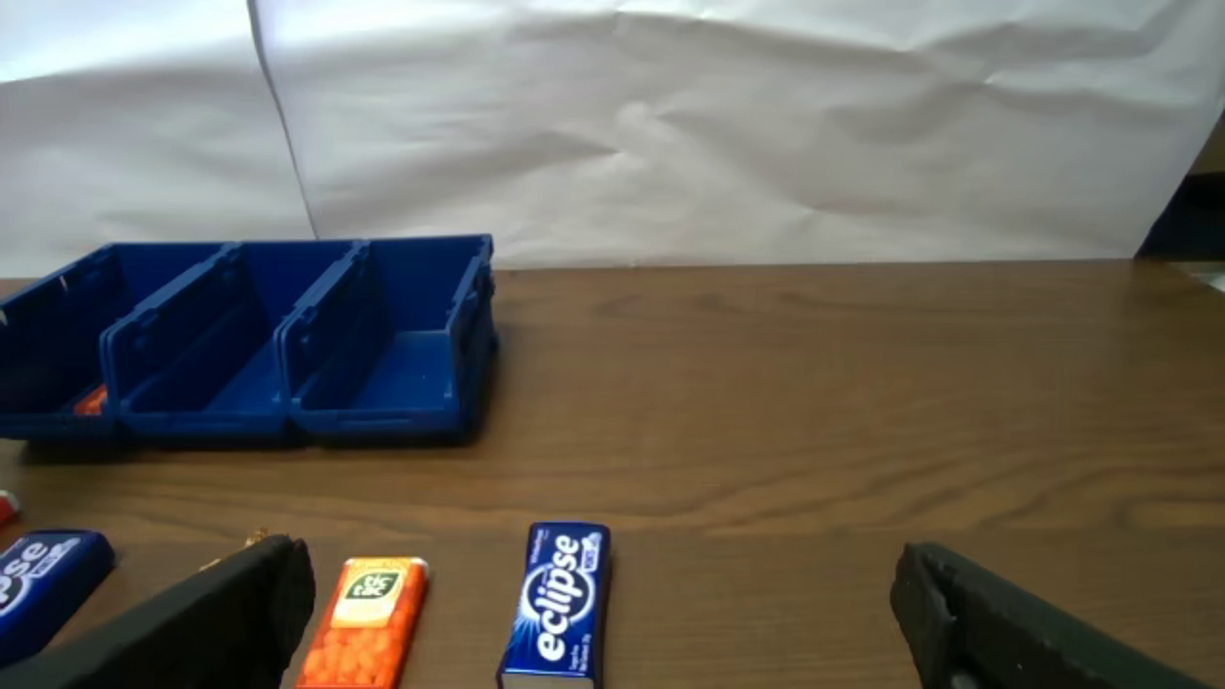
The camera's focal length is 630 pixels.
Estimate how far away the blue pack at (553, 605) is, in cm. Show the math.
Actual span ≈ 3.5 cm
Edge pixels: (519, 603), (603, 610)
Span in the image = √((603 - 519)² + (610 - 603)²) = 84 px
Depth = focal length × actual span / span in the image = 630 × 3.5 / 84 = 26.2 cm
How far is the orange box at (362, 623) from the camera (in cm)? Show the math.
Actual span ≈ 3.8 cm
Edge pixels: (327, 612), (411, 640)
Span in the image = √((411 - 327)² + (640 - 612)²) = 89 px
Depth = focal length × actual span / span in the image = 630 × 3.8 / 89 = 26.9 cm
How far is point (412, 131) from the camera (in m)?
0.542
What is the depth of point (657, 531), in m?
0.326
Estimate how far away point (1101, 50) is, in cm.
50.7
